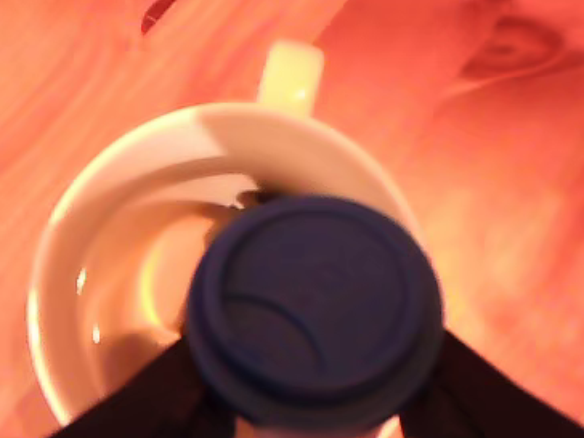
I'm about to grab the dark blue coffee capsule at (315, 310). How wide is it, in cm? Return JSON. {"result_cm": 3.5}
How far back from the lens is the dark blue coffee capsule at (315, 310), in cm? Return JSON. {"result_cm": 9.9}
